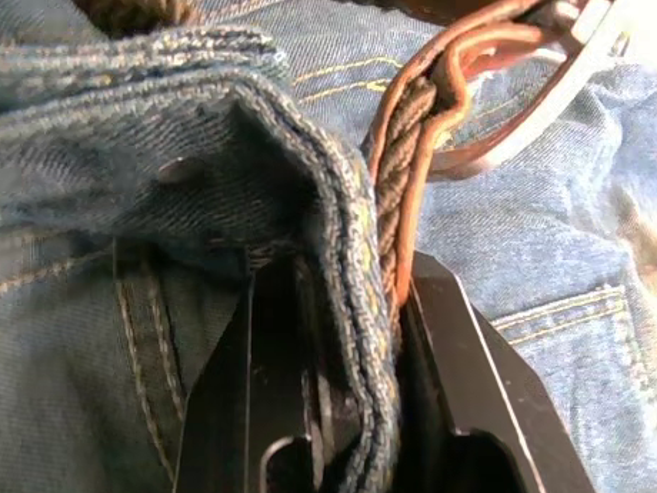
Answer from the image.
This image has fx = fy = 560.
depth at the spot at pixel (x=250, y=42) = 6.7 cm
depth of the spot at pixel (x=204, y=255) = 10.4 cm
straight-line distance the spot at pixel (x=326, y=483) to the spot at pixel (x=204, y=255) = 5.4 cm
